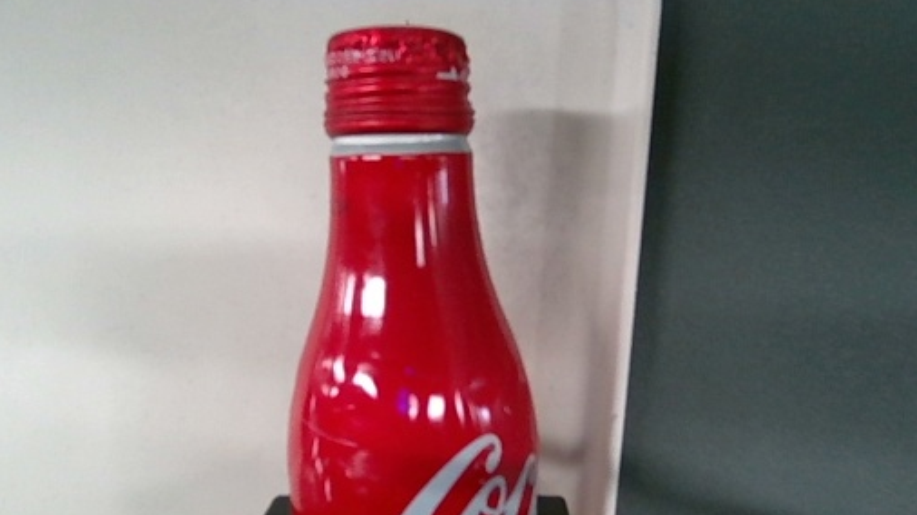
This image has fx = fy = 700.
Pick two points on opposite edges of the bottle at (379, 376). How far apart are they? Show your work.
True size ≈ 4.4 cm
Endpoints: (298, 376), (524, 376)
Apparent size = 524 − 298 = 226 px
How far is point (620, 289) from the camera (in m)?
0.189
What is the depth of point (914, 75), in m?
0.173
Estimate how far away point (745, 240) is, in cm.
18.3
